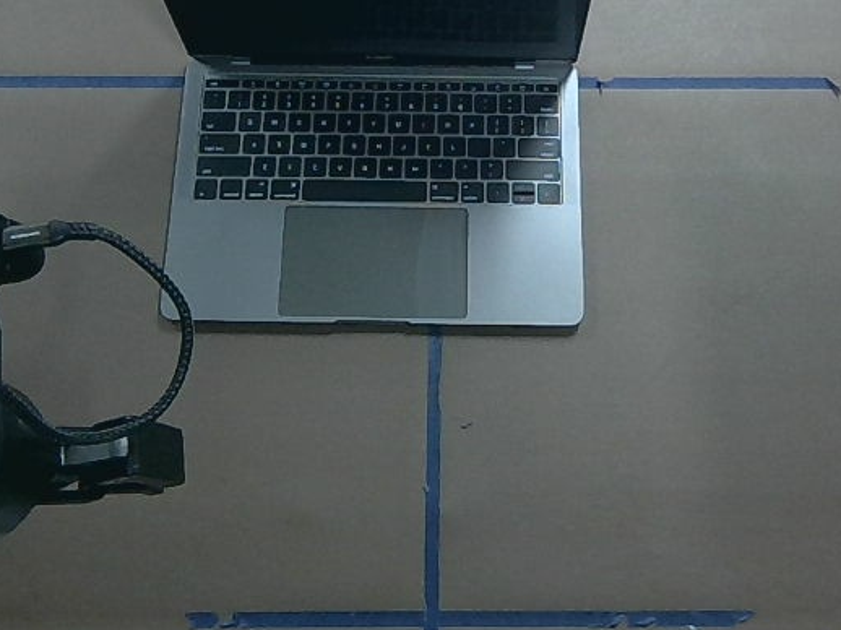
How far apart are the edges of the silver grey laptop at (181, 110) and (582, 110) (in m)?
0.31
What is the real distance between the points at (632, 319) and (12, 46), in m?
0.53
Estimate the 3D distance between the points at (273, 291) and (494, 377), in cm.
17.2
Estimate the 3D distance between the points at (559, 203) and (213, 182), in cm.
26.1
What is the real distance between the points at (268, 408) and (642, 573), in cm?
28.1
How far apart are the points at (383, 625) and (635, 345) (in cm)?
26.2
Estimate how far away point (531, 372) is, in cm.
81.7
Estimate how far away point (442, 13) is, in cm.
90.5
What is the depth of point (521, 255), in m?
0.84
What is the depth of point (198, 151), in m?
0.86
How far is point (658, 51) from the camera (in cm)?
90.7
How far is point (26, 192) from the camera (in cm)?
86.1
